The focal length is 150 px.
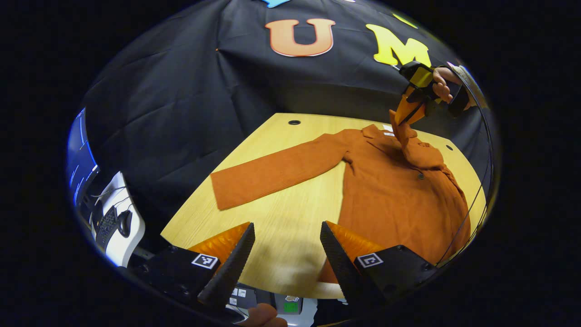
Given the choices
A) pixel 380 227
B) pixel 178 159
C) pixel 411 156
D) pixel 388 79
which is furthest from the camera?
pixel 178 159

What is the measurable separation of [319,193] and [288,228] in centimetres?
10.3

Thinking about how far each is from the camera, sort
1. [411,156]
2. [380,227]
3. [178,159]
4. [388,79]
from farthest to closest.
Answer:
[178,159]
[388,79]
[411,156]
[380,227]

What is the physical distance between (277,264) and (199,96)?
71.8 cm

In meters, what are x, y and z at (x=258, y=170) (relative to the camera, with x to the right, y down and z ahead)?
(-0.075, 0.011, 0.347)

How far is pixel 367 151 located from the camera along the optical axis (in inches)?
15.40

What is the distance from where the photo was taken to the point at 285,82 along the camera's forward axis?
54.0cm

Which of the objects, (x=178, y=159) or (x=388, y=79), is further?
(x=178, y=159)

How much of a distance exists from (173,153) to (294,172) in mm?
611

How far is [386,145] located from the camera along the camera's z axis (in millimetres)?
409

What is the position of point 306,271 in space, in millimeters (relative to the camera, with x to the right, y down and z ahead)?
(24, 173, 157)

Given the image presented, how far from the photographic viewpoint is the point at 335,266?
0.274ft

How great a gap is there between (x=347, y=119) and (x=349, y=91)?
149 mm

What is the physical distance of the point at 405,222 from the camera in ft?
0.624

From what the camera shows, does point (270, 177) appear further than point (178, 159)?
No

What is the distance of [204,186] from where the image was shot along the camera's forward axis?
0.308 m

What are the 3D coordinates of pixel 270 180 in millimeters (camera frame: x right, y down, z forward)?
(-41, 34, 319)

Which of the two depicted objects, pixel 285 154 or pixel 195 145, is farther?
pixel 195 145

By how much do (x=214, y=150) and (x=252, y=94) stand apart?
1.238ft

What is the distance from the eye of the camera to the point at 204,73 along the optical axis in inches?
17.03

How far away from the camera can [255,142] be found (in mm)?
474

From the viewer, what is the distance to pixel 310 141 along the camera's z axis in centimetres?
44.7

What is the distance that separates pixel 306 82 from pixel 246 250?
64.8cm
